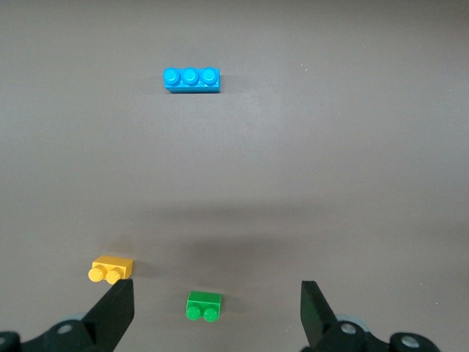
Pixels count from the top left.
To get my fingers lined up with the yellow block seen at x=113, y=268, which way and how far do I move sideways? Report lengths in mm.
left by 218
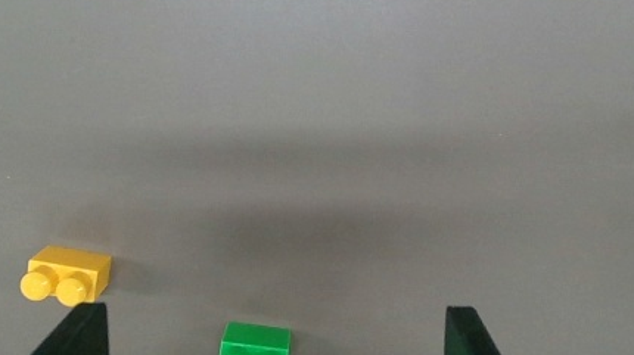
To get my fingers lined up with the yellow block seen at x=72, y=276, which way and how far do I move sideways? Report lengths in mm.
left by 208
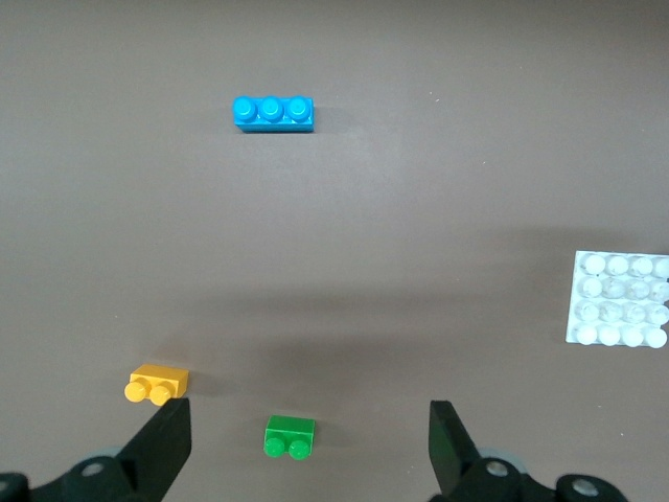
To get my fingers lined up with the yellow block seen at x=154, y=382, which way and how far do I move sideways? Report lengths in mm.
left by 227
